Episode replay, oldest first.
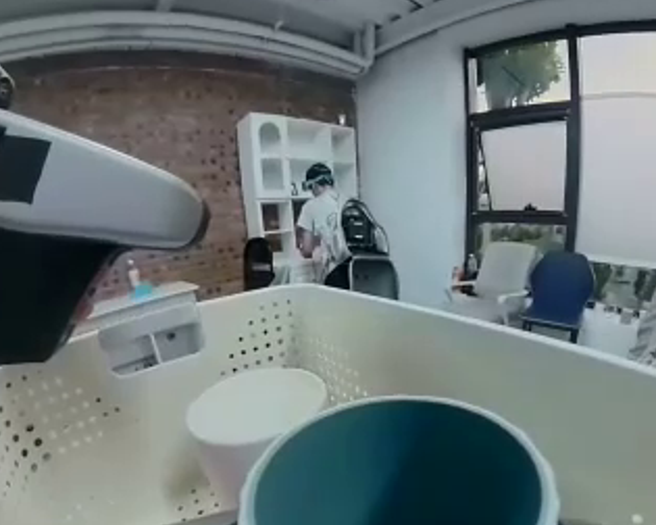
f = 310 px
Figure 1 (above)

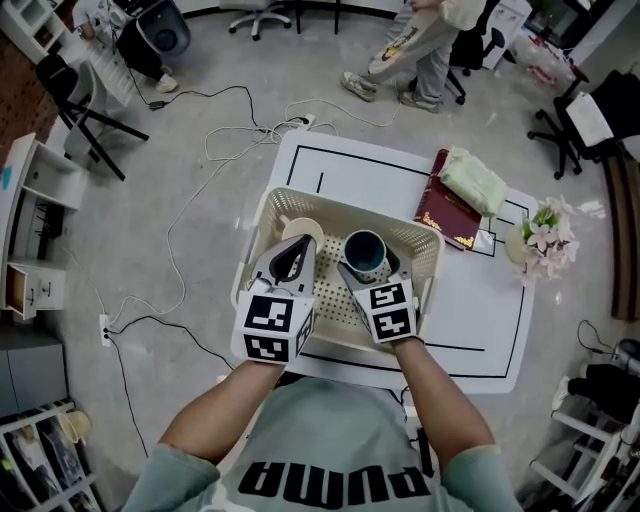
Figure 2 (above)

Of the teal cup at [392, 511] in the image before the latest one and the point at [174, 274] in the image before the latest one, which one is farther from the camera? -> The point at [174, 274] in the image before the latest one.
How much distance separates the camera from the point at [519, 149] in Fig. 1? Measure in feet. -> 7.6 feet.
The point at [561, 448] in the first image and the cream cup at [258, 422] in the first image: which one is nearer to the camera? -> The point at [561, 448] in the first image.
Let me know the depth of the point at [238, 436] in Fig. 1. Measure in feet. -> 0.5 feet.
